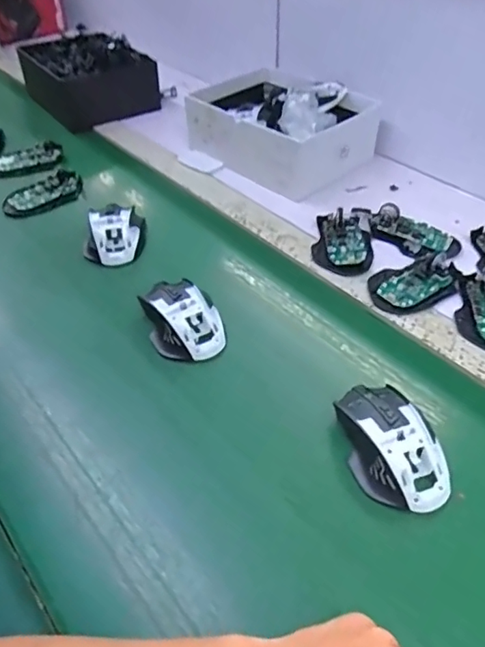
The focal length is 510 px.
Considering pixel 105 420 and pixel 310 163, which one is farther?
pixel 310 163

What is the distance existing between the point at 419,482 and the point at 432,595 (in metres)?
0.08

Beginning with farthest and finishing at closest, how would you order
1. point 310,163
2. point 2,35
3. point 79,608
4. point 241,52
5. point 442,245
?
1. point 241,52
2. point 2,35
3. point 310,163
4. point 442,245
5. point 79,608

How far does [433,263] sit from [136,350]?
0.35 meters

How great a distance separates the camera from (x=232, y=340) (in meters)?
0.53

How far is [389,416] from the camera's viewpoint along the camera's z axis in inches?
16.45

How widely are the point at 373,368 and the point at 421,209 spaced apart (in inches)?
12.12

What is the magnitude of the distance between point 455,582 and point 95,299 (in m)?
0.43

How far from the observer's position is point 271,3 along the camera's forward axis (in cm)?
168.4

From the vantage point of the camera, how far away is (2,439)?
447mm

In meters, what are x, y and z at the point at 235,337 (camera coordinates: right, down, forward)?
(-0.007, 0.014, 0.527)

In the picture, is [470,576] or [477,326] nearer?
[470,576]

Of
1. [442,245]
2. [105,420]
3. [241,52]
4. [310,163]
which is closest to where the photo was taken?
[105,420]

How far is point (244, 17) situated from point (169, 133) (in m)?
1.08

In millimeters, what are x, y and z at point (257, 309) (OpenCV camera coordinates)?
(16, -15, 555)

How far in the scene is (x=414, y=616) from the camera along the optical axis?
1.161 feet

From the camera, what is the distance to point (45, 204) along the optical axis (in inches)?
28.33

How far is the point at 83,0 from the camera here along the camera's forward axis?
4.473ft

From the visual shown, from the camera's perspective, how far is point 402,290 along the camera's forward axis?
571 mm

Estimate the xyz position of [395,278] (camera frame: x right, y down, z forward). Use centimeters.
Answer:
(17.5, -5.2, 58.8)

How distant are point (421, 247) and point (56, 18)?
113.0 centimetres

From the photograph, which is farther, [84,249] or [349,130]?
[349,130]

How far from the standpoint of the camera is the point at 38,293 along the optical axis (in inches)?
23.08
